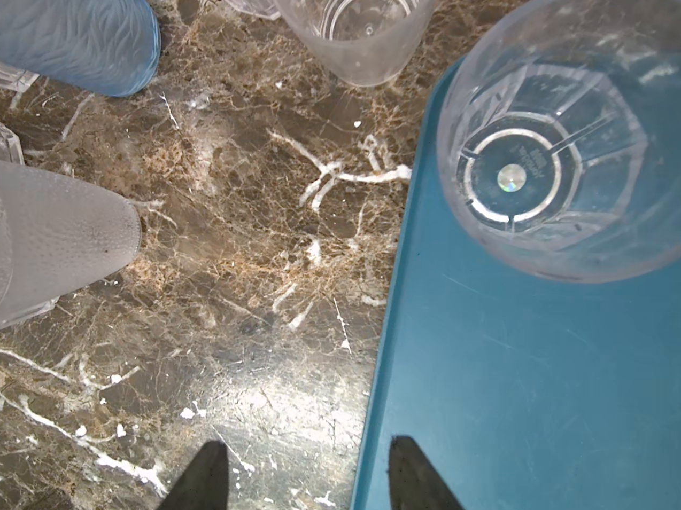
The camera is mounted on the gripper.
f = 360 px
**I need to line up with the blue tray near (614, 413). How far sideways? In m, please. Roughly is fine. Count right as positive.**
0.16

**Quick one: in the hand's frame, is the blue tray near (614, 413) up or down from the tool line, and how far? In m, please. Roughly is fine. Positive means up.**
-0.07

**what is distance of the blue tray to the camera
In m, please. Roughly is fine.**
0.19

